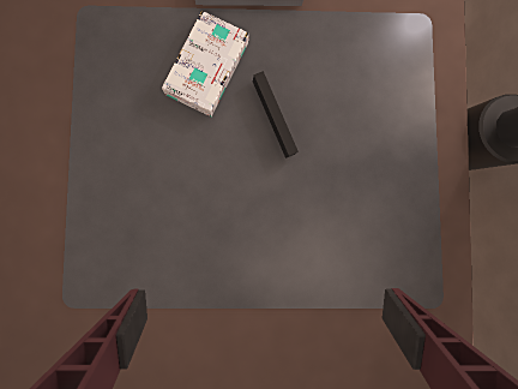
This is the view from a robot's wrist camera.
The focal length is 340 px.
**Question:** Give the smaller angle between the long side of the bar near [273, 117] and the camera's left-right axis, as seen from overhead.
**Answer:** 67 deg.

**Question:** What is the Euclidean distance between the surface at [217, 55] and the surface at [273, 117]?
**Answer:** 0.103 m.

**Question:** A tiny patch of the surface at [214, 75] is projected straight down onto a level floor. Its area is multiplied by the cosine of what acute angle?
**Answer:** 0 deg.

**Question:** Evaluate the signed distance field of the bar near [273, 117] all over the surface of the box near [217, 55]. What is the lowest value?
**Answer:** 0.027 m.

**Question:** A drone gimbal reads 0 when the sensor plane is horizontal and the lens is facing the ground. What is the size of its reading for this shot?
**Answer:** 6 deg.

